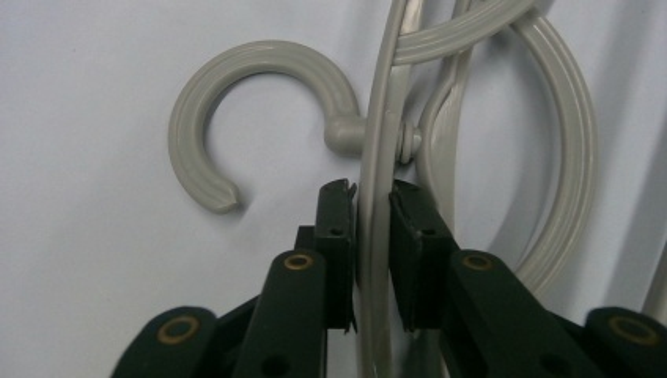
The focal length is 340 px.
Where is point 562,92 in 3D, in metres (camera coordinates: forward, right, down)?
(0.104, 0.070, -0.030)

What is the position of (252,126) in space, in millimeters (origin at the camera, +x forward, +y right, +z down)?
(119, -28, -22)

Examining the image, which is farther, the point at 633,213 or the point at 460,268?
the point at 633,213

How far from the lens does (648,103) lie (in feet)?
0.364

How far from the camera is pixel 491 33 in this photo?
102 millimetres

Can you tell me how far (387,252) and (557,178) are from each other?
6.5 cm

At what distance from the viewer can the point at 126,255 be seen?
0.376 ft

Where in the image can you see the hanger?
[376, 237]

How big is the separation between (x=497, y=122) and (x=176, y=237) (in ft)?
0.373

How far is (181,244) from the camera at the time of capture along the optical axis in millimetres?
114

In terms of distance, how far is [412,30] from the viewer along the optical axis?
87mm

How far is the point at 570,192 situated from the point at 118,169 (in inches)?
5.80

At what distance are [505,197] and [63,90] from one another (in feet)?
0.529

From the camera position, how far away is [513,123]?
11.2 cm

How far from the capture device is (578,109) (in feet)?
0.339

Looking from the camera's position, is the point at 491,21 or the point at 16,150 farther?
the point at 16,150

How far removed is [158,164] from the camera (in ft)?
0.390

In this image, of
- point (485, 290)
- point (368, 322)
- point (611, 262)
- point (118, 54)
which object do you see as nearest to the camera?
point (485, 290)
